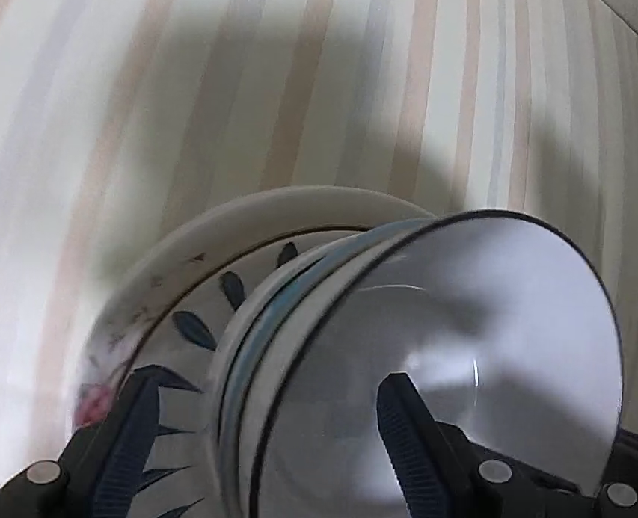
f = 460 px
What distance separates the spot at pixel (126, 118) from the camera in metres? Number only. 0.185
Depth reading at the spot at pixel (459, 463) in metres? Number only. 0.082
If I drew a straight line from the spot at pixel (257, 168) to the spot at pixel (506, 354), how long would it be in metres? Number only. 0.134
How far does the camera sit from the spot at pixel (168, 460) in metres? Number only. 0.151
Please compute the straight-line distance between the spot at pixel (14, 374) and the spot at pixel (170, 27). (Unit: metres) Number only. 0.177
